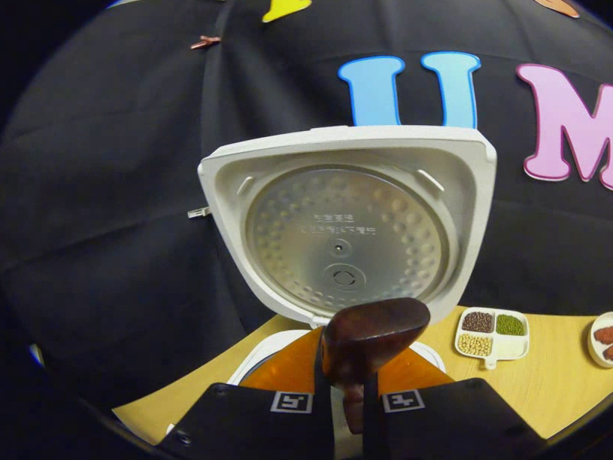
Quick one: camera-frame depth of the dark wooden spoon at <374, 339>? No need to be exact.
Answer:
Approx. 64 millimeters
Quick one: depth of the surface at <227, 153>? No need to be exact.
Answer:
Approx. 180 millimeters
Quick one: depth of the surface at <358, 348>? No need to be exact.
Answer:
Approx. 66 millimeters
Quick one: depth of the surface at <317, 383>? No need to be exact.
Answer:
Approx. 79 millimeters
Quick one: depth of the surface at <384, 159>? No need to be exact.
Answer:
Approx. 147 millimeters
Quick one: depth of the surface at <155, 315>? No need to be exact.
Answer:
Approx. 801 millimeters
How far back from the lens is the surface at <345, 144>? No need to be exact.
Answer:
Approx. 145 millimeters
